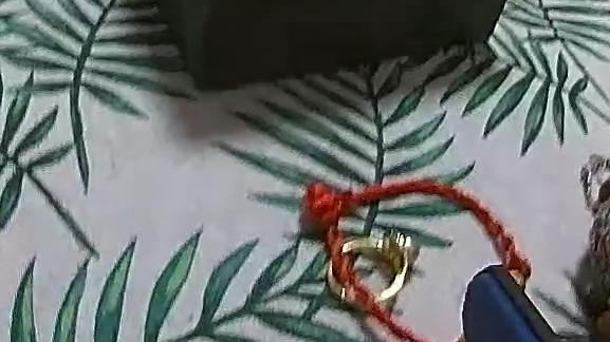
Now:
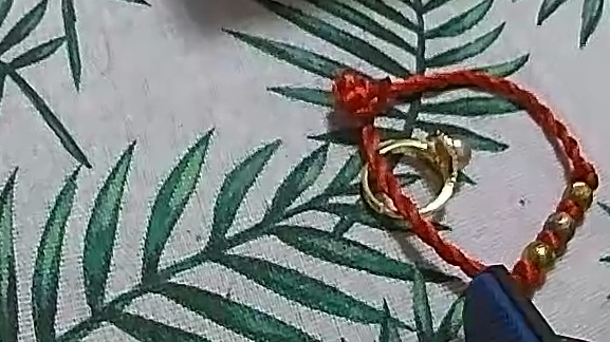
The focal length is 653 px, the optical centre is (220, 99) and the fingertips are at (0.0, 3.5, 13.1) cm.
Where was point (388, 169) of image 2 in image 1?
[349, 263]
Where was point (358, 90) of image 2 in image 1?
[325, 197]
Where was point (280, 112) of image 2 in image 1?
[259, 215]
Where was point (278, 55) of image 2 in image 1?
[258, 166]
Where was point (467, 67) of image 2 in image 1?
[419, 176]
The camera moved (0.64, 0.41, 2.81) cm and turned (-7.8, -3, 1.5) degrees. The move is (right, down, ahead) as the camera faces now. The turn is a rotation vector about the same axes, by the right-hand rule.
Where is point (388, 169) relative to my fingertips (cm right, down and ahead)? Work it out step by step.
Match in image 1: (349, 263)
Lens distortion: small
Corrected for the turn = (349, 263) rotated by (7.8, 3, -1.5) degrees = (384, 169)
Parallax in x = 384 - 388 = -4 px, too small to triangulate
Estimated depth ~ 14.0 cm
Right of the camera = (x - centre x) * depth / focal length = (388 - 220) * 14.0 / 653 = 3.6 cm
Down from the camera = (y - centre y) * depth / focal length = (169 - 99) * 14.0 / 653 = 1.5 cm
Offset = (right, down, depth) - fingertips = (3.6, 1.5, 14.0) - (0.0, 3.5, 13.1) = (3.6, -2.0, 0.9) cm
Between the fingers? maybe
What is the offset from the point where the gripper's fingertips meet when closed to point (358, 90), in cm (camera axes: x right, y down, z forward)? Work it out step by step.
Match in image 1: (325, 197)
Lens distortion: too large to triangulate
Estimated depth ~ 14.8 cm
Right of the camera = (x - centre x) * depth / focal length = (358 - 220) * 14.8 / 653 = 3.1 cm
Down from the camera = (y - centre y) * depth / focal length = (90 - 99) * 14.8 / 653 = -0.2 cm
Offset = (right, down, depth) - fingertips = (3.1, -0.2, 14.8) - (0.0, 3.5, 13.1) = (3.1, -3.7, 1.7) cm
Between the fingers? no
